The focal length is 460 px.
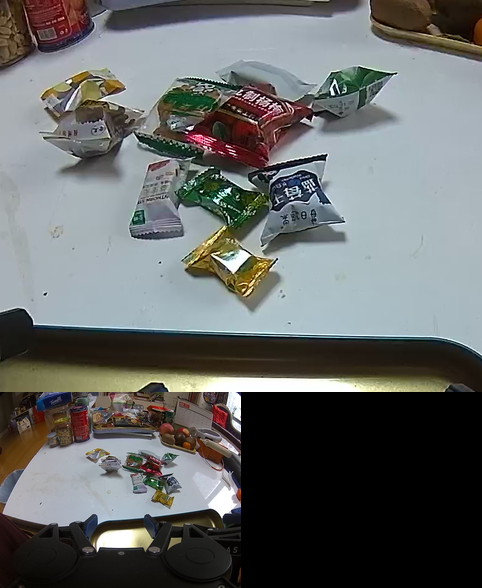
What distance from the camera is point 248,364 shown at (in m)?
0.22

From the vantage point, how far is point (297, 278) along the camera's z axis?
0.27 metres

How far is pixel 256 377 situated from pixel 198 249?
8.9 cm

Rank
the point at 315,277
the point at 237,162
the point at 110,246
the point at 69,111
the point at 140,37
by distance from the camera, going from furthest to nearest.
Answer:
1. the point at 140,37
2. the point at 69,111
3. the point at 237,162
4. the point at 110,246
5. the point at 315,277

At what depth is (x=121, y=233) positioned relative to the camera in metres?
0.31

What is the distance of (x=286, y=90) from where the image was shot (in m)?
0.37

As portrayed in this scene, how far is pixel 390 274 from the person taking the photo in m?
0.26

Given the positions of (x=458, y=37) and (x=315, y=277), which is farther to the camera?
(x=458, y=37)

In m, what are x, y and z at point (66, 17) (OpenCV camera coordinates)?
(-0.207, -0.213, 0.497)

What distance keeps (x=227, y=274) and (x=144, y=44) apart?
12.74 inches

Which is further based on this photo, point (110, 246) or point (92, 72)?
point (92, 72)

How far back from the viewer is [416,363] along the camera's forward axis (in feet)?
0.66

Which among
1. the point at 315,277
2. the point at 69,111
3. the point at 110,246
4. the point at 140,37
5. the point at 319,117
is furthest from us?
the point at 140,37

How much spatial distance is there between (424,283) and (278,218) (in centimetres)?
9.4

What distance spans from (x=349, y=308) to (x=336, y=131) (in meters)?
0.15

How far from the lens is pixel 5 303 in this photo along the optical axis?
0.28m

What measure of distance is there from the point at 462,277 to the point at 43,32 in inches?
20.01

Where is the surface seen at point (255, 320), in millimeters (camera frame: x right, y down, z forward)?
(7, 69, 254)

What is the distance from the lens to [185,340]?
21.7 centimetres

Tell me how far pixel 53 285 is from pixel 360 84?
0.26 metres

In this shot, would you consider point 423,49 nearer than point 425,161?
No

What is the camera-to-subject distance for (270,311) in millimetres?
257

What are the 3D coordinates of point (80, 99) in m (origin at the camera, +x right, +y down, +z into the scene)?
(-0.151, -0.093, 0.416)
